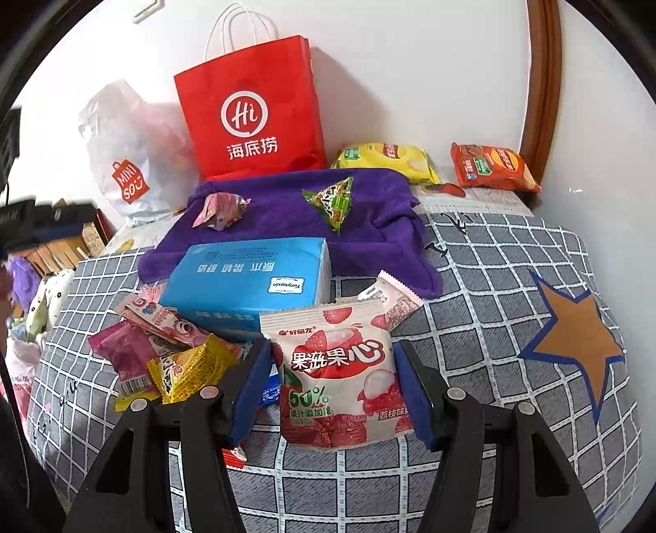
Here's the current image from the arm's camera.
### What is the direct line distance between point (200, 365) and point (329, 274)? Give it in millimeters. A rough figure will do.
148

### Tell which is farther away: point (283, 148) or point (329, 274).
point (283, 148)

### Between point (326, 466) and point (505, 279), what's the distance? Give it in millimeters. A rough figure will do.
260

